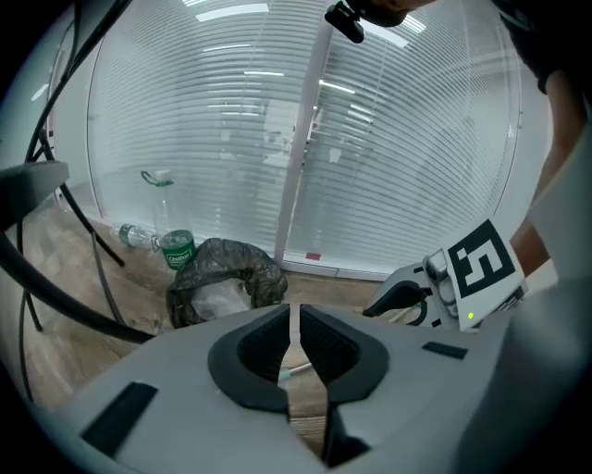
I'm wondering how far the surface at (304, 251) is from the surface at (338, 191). Approximately 23.3cm
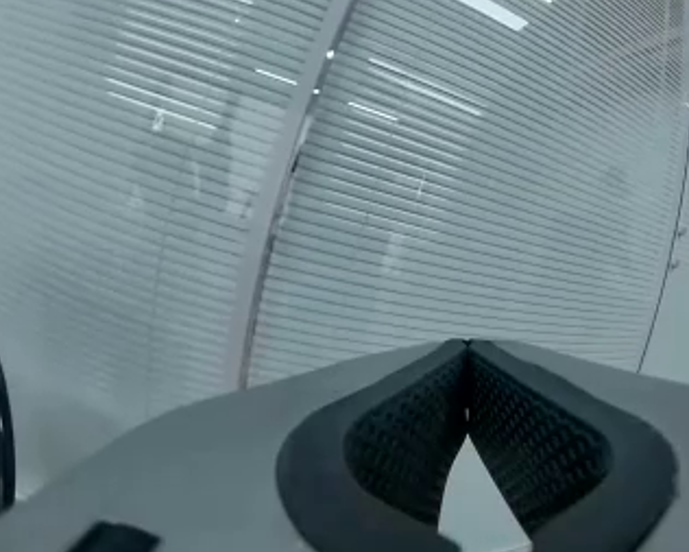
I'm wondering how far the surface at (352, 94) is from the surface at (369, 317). Approximately 43.2cm
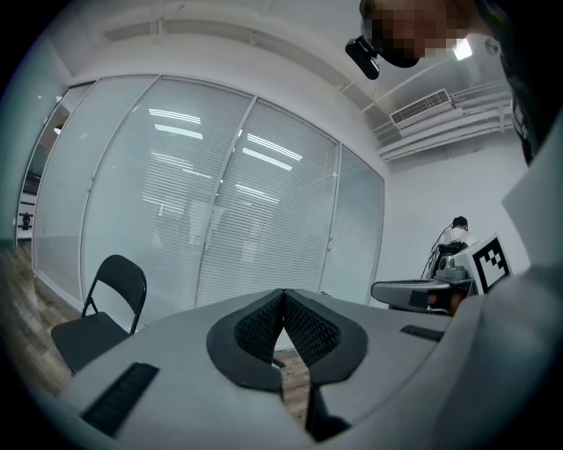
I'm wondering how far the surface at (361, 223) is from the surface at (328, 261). Approximately 69.9cm
